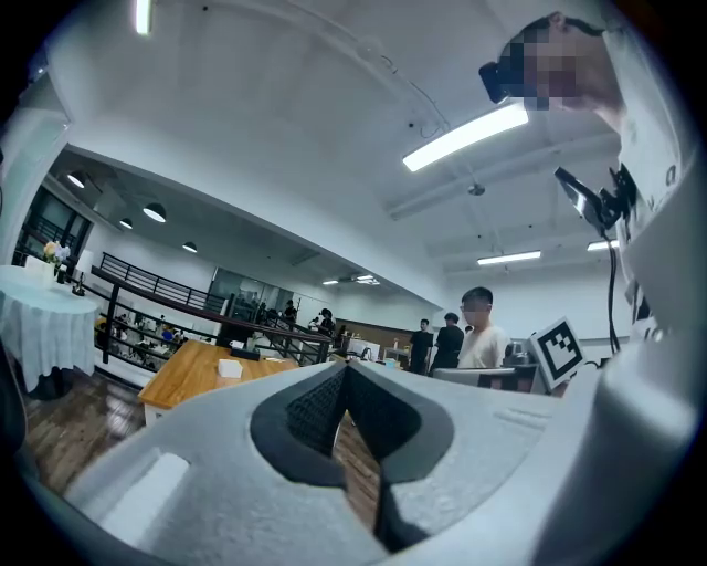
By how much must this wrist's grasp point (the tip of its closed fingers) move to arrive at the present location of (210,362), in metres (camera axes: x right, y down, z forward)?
(-0.960, 0.496, 0.768)

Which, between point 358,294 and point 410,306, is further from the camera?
point 358,294

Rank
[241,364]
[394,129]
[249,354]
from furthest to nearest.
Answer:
[394,129]
[249,354]
[241,364]

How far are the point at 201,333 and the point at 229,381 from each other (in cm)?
99.8

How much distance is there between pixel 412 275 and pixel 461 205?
1.702 m

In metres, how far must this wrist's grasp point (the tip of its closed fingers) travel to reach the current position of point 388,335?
5.859

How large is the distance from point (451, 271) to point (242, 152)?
538.1 cm

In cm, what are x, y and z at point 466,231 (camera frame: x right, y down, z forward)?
(251.1, -108.0, 311.0)

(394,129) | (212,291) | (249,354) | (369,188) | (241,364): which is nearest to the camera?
(241,364)

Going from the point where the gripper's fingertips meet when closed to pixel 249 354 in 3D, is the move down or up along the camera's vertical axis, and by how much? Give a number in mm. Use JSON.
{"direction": "down", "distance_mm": 561}

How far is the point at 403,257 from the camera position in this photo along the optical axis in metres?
3.371

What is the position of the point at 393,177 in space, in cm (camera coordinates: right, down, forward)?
(73.2, -175.5, 250.5)

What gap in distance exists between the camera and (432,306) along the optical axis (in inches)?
167.48

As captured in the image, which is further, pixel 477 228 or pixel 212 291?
pixel 212 291

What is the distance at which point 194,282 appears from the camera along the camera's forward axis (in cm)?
480.2

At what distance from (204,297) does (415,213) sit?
7.292 m

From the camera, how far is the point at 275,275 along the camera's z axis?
20.315ft

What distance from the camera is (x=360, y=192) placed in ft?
9.022

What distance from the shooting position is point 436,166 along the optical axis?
6.793 feet

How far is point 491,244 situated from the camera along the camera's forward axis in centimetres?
315.8

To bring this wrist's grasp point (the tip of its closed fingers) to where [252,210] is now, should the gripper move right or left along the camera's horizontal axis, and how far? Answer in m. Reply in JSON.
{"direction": "left", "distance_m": 1.134}

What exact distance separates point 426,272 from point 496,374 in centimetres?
415.8

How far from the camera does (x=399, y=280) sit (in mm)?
3164

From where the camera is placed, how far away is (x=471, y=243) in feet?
11.064

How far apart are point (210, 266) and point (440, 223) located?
7354 millimetres

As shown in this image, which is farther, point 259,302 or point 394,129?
point 259,302

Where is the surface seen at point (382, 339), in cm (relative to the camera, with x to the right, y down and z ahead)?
(113.6, 204.7, 561.8)
